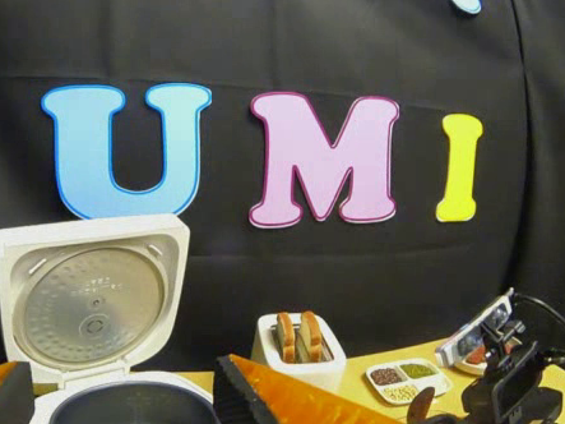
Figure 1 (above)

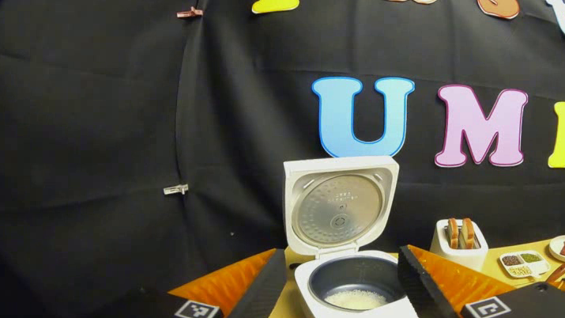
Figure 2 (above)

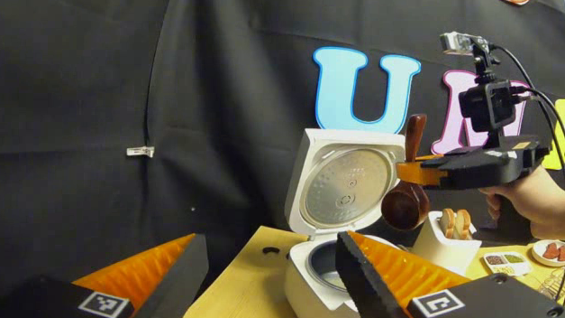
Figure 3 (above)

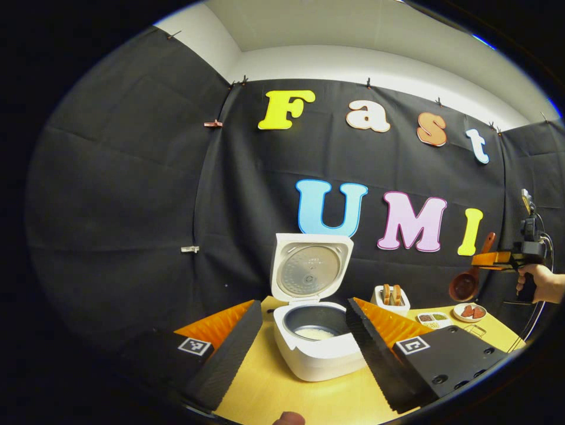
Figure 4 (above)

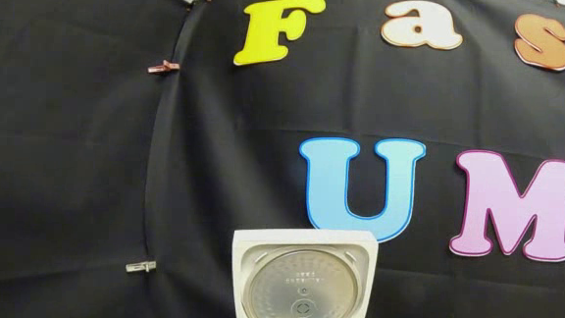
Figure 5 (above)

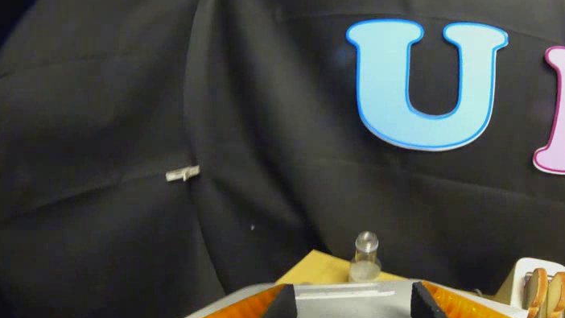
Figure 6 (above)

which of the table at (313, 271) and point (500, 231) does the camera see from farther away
The table at (313, 271).
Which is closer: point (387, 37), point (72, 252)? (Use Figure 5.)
Point (72, 252).
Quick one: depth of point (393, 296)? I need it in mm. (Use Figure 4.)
510 mm.
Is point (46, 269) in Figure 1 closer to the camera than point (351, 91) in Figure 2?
Yes.
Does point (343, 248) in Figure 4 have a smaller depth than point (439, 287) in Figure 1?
Yes.
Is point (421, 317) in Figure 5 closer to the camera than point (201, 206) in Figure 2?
Yes.
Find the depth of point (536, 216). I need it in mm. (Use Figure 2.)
595 mm.
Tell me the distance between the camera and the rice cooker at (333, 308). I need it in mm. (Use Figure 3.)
370 mm.
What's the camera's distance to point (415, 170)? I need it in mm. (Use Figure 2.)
737 mm.
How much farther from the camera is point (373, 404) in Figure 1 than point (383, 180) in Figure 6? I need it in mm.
149 mm.
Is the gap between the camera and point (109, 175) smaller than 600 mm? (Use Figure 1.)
No.
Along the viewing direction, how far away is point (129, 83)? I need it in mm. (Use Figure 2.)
665 mm.
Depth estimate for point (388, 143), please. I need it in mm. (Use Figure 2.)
751 mm.
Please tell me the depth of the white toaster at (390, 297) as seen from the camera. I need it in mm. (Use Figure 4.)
526 mm.
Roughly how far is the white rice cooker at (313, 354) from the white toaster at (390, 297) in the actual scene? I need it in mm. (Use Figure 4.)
424 mm.
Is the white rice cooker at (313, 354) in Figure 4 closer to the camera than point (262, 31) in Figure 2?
Yes.
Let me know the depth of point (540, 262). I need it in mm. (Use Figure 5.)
566 mm.
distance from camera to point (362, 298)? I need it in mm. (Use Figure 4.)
789 mm.
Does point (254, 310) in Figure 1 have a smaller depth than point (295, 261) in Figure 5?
No.
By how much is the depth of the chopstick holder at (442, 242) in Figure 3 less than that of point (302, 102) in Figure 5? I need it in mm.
331 mm.
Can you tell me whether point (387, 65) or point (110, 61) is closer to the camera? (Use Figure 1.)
Point (110, 61).
